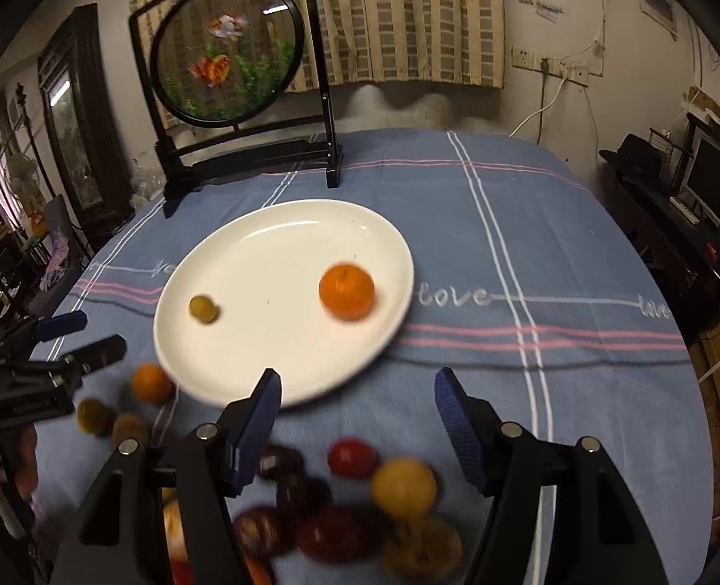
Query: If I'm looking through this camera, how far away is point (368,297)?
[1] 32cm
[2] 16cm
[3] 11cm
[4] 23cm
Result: [4] 23cm
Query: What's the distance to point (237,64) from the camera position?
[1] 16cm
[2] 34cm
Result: [2] 34cm
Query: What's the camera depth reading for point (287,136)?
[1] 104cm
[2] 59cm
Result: [1] 104cm
